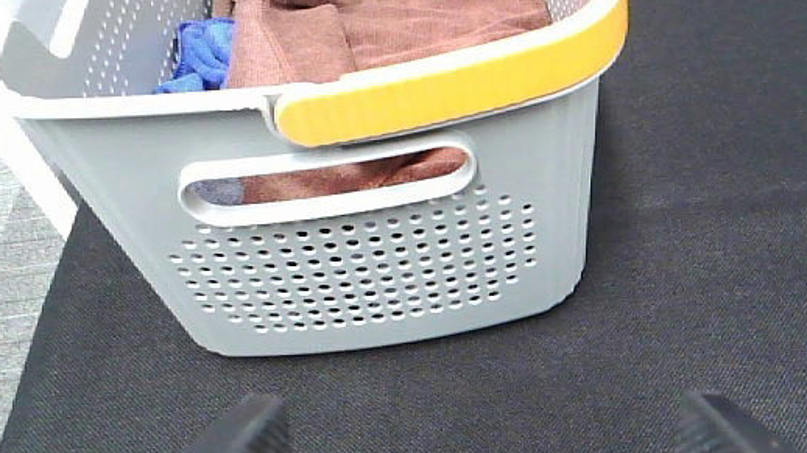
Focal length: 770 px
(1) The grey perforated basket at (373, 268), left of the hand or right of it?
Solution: left
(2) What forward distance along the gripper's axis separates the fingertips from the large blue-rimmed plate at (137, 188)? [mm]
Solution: large blue-rimmed plate not found
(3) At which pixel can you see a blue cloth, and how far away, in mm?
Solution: (201, 52), 491 millimetres
